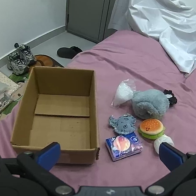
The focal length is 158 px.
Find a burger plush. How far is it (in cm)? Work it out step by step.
Location: (151, 128)
Edge pixels: (139, 125), (164, 131)
Span in pixels = √((164 − 139)² + (131 − 125)²) = 26 px
Real span ≈ 6.0 cm
Depth = focal length × real span ÷ span in pixels = 158 × 6.0 ÷ 26 = 36.5 cm
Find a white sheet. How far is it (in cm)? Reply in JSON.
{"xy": [164, 20], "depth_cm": 76.4}
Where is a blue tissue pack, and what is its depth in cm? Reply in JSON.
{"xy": [124, 145], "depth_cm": 33.2}
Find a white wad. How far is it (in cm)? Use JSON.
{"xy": [165, 138], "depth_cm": 33.7}
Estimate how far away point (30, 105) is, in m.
0.32
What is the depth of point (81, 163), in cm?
29.2
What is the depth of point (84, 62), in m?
0.52
